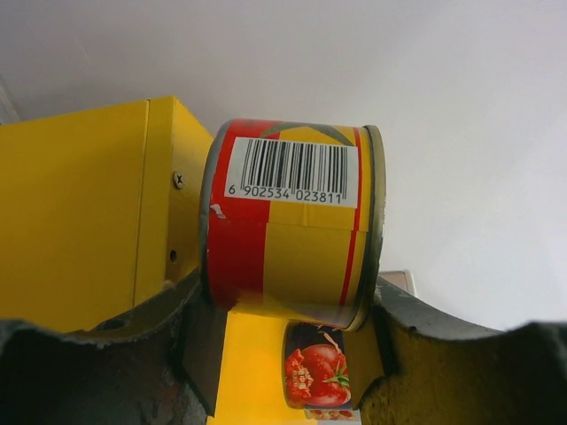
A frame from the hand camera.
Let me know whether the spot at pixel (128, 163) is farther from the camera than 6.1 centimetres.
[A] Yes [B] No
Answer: [A]
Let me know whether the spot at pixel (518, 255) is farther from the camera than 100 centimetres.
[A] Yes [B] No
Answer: [B]
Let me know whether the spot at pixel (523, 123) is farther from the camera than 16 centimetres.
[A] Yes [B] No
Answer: [A]
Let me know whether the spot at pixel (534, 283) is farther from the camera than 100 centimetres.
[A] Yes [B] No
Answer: [B]
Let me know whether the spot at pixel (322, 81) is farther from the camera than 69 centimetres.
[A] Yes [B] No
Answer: [B]
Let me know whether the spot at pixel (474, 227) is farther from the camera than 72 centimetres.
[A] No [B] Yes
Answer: [A]
